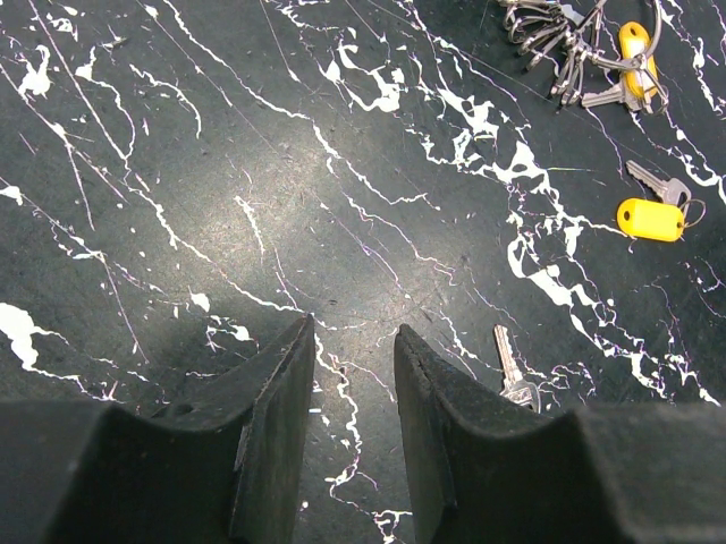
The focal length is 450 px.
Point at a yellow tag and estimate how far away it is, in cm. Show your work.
Location: (651, 220)
Edges: (647, 237), (653, 201)
Span in pixels = sqrt((653 - 647)^2 + (237 - 201)^2) = 36 px
True span: about 2.2 cm
Distance = focal length * true span / span in pixels = 450 * 2.2 / 36 = 27.5 cm
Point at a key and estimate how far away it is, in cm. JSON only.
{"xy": [672, 192], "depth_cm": 27.1}
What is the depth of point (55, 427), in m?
0.033
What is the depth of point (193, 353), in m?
0.188
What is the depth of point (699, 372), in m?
0.272
